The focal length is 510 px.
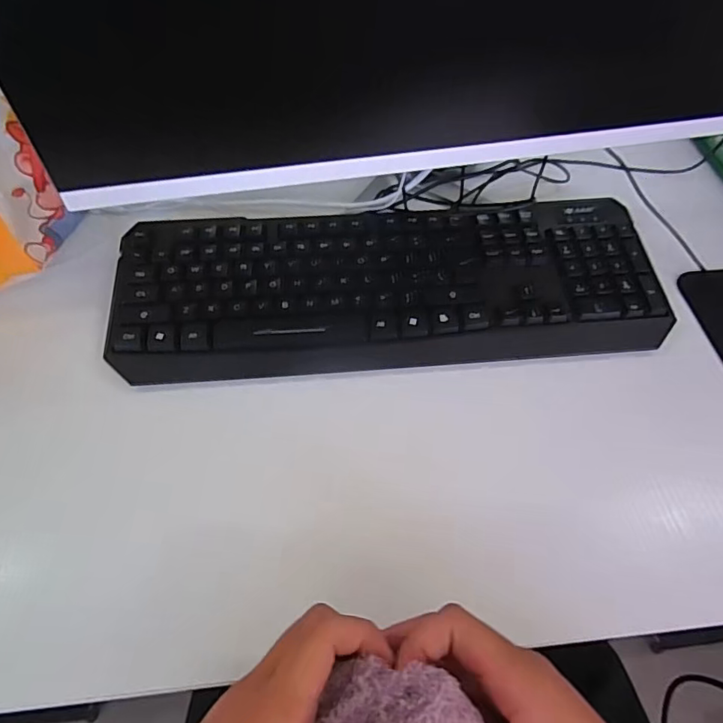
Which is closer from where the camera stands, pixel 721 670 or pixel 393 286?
pixel 393 286

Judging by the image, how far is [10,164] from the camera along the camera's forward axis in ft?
1.26

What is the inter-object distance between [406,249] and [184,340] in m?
0.19

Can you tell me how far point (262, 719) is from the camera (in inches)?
7.74

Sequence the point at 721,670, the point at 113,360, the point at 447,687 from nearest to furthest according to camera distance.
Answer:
the point at 447,687
the point at 113,360
the point at 721,670

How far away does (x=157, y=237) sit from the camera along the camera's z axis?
426 mm

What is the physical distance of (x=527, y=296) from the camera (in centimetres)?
40.5

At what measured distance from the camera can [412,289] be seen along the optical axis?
40.5cm

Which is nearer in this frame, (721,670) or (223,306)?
(223,306)

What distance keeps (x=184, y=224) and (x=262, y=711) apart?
359 millimetres

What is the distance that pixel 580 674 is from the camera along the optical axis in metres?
0.45

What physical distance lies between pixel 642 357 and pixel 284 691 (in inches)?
14.15

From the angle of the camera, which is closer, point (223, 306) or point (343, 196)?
point (223, 306)

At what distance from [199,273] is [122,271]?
2.71 inches

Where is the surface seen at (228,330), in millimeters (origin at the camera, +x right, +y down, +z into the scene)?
(-99, -23, 383)

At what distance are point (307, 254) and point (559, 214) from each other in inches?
8.95

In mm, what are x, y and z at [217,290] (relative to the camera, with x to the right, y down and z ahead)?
(-112, -55, 399)

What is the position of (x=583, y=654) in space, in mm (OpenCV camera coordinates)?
(200, 263, 461)

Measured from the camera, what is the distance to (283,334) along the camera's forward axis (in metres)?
0.39

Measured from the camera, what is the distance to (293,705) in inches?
7.83

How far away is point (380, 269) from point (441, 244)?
0.191 ft

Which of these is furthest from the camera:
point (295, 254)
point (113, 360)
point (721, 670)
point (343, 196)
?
point (721, 670)

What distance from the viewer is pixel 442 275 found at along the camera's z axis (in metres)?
0.41
